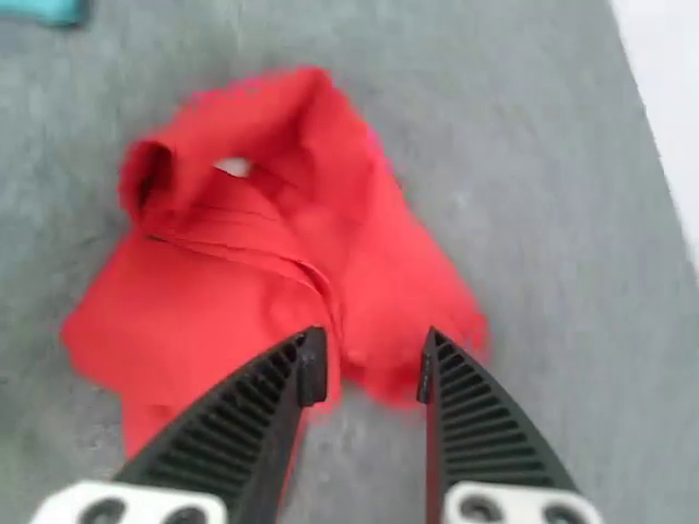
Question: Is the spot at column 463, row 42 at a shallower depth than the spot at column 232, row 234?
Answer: no

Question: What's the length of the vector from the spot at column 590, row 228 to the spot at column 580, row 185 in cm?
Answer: 3.2cm

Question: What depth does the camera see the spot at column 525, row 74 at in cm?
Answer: 33.7cm

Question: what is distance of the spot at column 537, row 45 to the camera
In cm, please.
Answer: 33.8cm

